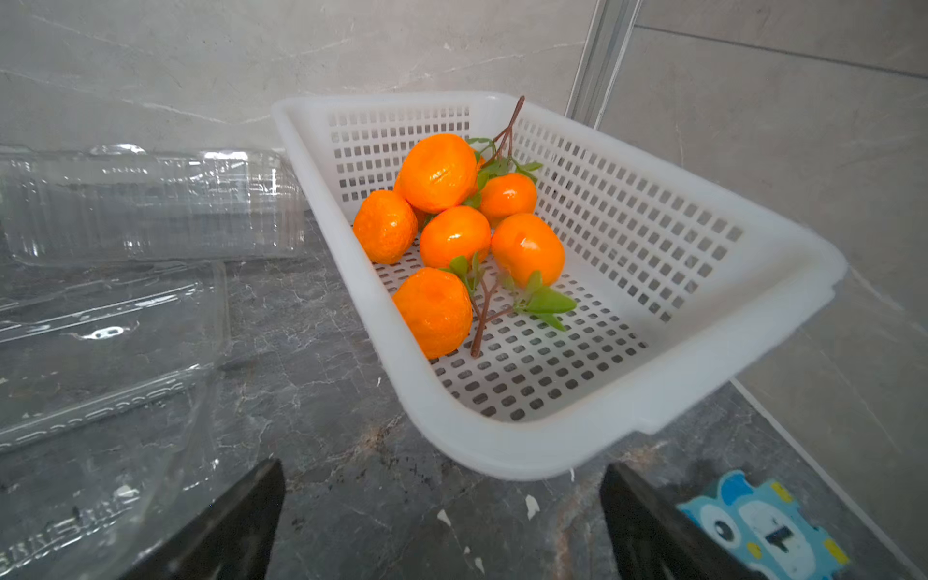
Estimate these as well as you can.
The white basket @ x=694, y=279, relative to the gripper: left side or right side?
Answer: right
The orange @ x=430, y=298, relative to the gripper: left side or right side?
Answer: left
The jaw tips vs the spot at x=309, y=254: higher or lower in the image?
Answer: lower
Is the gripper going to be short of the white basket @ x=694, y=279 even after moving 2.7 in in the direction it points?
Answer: yes
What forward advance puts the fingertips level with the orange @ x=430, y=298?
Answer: 11.7 cm
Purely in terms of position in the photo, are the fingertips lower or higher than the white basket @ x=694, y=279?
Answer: lower
